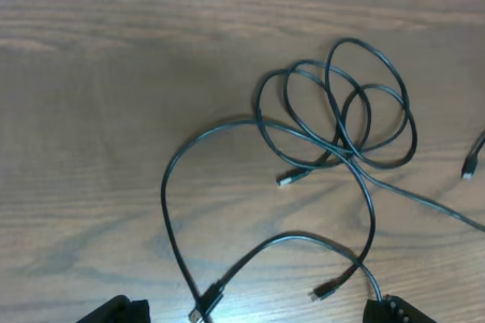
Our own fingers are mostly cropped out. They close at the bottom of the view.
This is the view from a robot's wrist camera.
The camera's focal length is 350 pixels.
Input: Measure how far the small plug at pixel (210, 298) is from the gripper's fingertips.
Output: 265 millimetres.
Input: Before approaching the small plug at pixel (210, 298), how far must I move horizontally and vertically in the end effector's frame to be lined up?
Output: Left by 46 millimetres and down by 174 millimetres.
